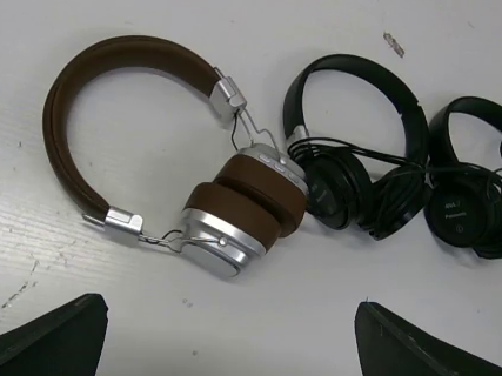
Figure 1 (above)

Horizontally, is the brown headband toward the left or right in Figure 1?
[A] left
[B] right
A
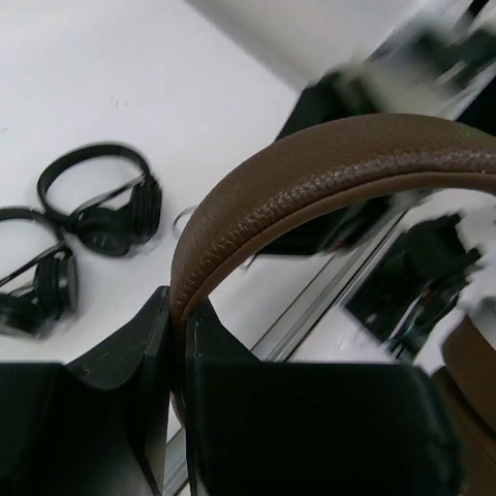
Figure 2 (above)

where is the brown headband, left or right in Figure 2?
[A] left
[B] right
B
